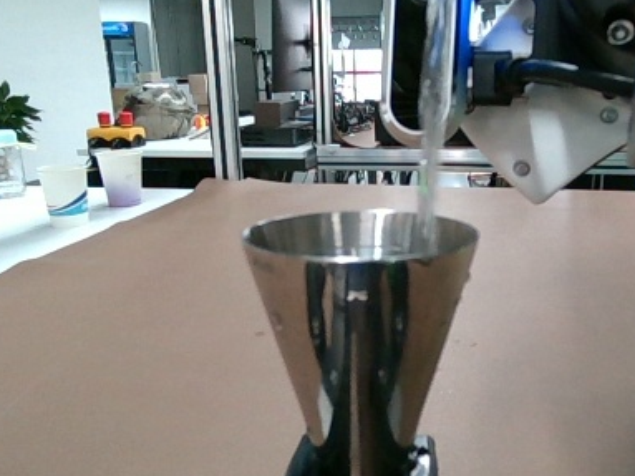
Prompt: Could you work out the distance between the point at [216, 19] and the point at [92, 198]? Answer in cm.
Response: 38.5 cm.

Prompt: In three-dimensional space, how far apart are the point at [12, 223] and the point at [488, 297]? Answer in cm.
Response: 74.0 cm.

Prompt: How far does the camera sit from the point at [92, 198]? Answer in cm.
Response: 120.5 cm.

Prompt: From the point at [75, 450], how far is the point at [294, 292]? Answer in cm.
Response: 31.5 cm.

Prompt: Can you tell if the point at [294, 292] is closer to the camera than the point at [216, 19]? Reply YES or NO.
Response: YES.

